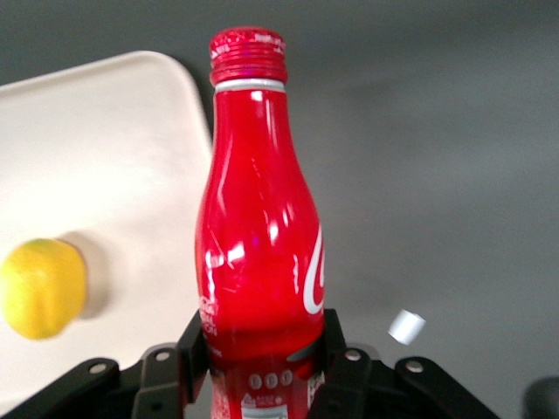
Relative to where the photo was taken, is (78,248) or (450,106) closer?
(450,106)

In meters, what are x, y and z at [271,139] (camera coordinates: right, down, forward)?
(-0.004, -0.024, 0.113)

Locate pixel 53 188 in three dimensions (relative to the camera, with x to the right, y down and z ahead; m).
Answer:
(-0.187, -0.017, 0.271)

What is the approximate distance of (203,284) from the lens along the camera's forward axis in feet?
0.386

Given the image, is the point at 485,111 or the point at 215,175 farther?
the point at 485,111

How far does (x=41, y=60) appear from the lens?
24.9 centimetres

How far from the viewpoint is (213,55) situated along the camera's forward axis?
0.383 feet

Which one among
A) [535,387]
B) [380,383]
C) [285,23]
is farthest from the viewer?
[535,387]

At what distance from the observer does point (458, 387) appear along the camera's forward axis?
0.090 metres

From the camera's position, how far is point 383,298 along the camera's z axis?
0.968ft

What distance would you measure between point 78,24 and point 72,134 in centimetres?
8.1

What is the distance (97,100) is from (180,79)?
67 millimetres

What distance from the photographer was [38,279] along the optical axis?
240 millimetres

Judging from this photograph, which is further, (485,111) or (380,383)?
(485,111)

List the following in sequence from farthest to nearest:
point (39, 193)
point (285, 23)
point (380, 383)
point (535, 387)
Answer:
1. point (535, 387)
2. point (39, 193)
3. point (285, 23)
4. point (380, 383)

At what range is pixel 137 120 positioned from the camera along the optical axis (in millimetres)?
260

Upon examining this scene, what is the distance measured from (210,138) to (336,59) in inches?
4.43

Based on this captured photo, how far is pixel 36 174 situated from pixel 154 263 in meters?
0.117

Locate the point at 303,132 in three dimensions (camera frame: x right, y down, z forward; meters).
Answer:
(0.016, -0.061, 0.263)

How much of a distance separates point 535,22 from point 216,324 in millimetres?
308

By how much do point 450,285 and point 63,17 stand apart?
0.373 metres

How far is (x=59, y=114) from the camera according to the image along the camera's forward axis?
0.847 feet

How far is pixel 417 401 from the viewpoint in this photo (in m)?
0.092
